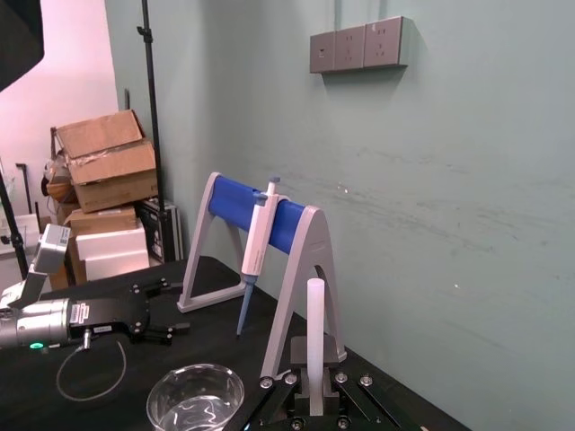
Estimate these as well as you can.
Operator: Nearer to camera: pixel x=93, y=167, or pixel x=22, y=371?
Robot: Pixel x=22, y=371.
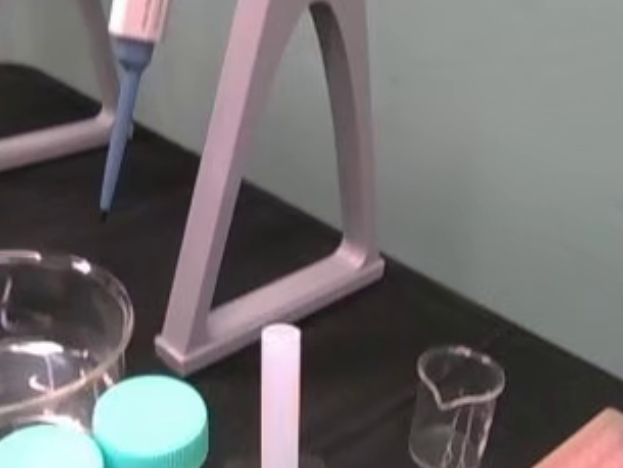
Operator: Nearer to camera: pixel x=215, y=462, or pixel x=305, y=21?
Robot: Pixel x=215, y=462.
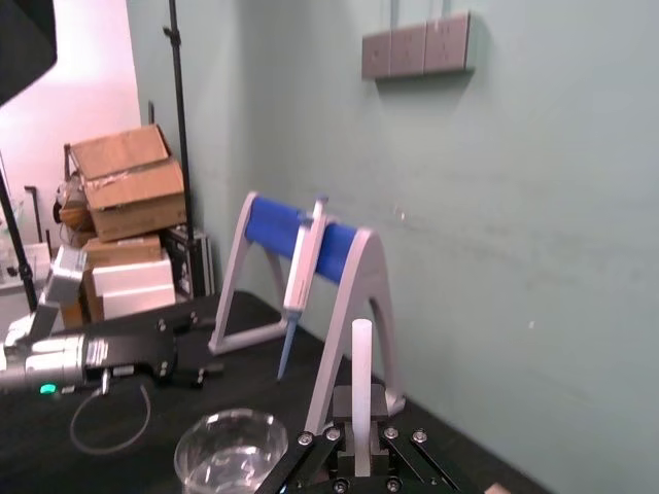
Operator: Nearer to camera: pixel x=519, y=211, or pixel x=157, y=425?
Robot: Pixel x=157, y=425.
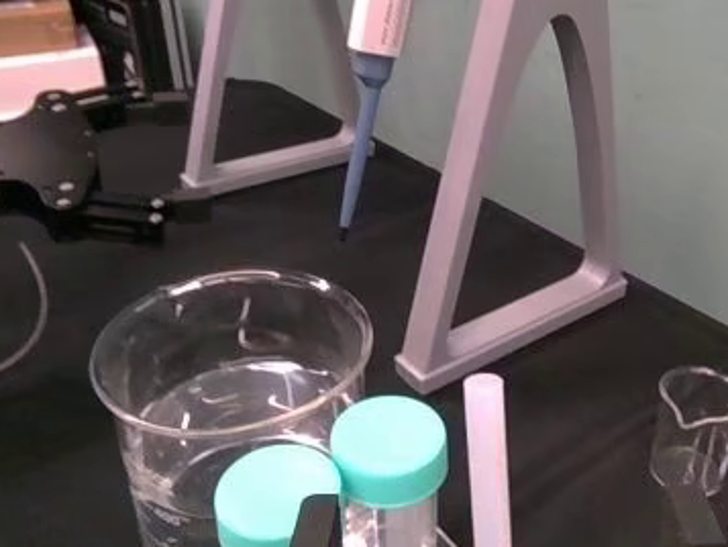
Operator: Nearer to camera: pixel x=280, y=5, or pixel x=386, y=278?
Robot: Pixel x=386, y=278.
